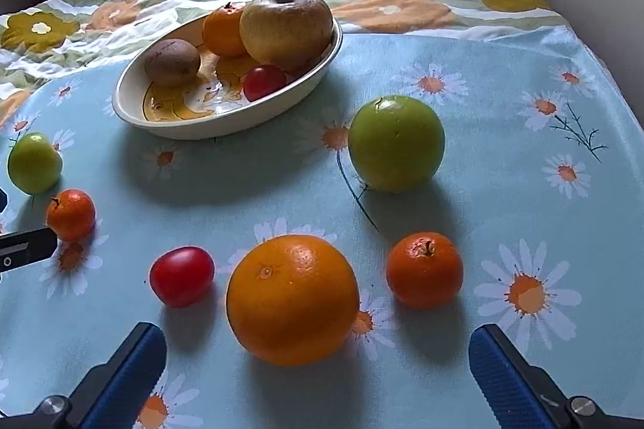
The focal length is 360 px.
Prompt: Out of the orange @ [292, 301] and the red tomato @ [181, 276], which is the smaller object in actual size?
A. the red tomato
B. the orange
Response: A.

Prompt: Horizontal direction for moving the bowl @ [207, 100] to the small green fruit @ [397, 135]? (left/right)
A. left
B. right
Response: B.

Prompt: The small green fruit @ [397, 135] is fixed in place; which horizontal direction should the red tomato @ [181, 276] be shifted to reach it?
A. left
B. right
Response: B.

